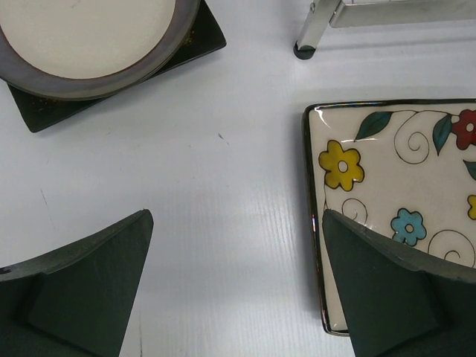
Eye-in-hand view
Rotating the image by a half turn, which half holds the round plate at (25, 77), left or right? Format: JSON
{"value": "right"}
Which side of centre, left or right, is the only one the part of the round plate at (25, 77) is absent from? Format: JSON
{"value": "right"}
